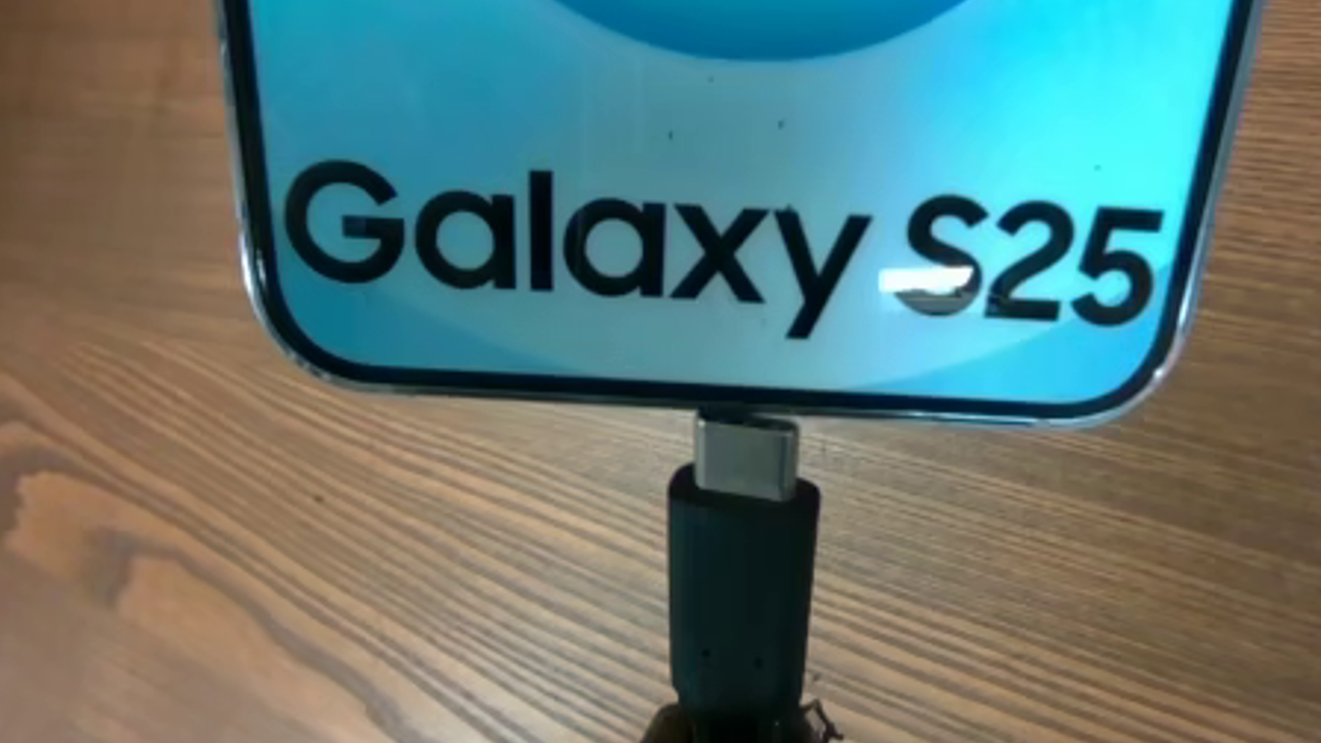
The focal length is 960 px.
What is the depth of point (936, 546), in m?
0.31
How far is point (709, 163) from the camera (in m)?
0.07
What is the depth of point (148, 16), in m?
0.56
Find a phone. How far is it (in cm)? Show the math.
Location: (726, 137)
Edge pixels: (237, 145), (1228, 145)
Size in the image = 1228 - 237 = 991 px
Real size ≈ 6.7 cm
Depth = focal length * real size / size in the image = 960 * 6.7 / 991 = 6.5 cm
